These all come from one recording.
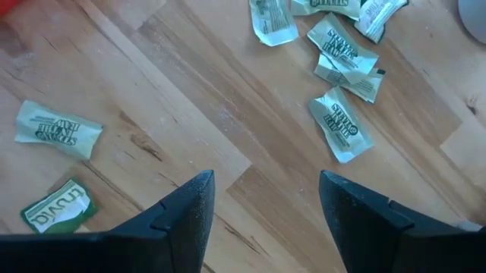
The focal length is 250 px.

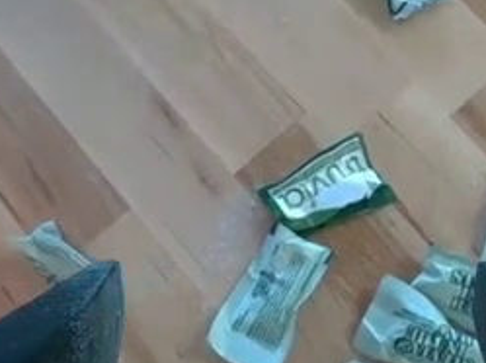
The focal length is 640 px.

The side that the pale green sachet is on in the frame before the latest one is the right.
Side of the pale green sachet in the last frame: right.
